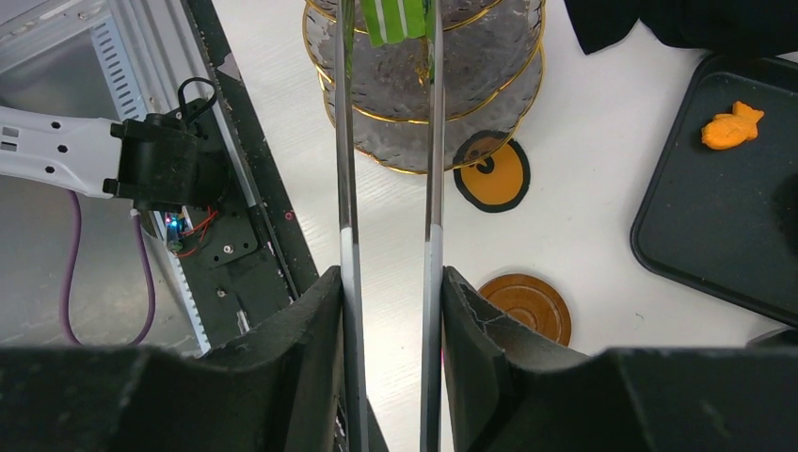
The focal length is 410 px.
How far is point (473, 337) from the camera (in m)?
0.083
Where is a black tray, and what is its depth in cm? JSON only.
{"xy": [716, 221], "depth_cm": 41.7}
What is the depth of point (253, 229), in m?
0.473
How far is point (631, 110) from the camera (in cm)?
43.3
